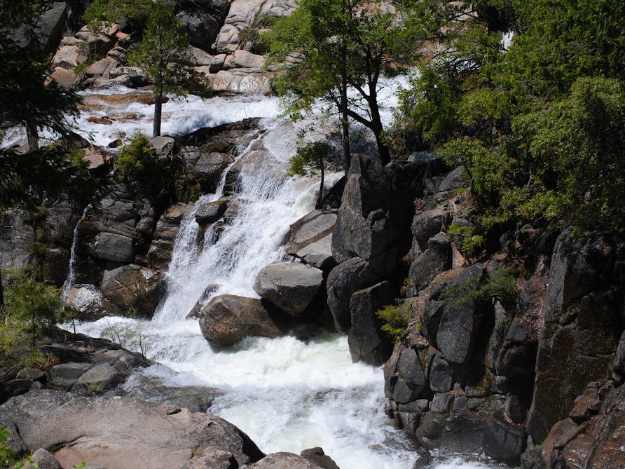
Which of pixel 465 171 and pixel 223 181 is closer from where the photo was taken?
pixel 465 171

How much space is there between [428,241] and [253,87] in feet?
67.7

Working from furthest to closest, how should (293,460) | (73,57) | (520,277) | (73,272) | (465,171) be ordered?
(73,57) → (73,272) → (465,171) → (520,277) → (293,460)

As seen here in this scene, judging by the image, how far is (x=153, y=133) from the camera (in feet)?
92.8

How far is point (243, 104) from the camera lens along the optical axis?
3067cm

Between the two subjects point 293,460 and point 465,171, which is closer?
point 293,460

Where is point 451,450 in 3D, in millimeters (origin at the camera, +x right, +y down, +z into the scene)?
(2931, 4548, 12006)

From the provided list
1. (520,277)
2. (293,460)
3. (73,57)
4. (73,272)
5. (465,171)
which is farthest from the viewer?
(73,57)

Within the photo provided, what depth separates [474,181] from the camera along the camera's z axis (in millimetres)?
13949

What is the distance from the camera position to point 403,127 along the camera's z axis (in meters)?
18.0

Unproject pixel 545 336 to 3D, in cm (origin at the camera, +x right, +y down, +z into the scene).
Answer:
(436, 192, 1069)

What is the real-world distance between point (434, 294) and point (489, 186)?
9.42 ft

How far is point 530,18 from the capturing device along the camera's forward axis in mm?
12819

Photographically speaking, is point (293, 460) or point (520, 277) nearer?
point (293, 460)

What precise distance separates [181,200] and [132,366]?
9454 mm

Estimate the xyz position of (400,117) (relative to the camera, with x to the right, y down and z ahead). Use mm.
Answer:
(2784, -3706, 18020)

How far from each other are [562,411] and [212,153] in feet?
61.0

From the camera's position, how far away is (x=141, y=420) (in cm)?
880

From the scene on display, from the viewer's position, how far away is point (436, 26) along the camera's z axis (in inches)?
676

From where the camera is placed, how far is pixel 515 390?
1153 centimetres

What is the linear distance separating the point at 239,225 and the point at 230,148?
16.4 feet

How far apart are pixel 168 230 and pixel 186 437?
51.4 ft

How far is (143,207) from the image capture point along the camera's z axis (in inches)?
943
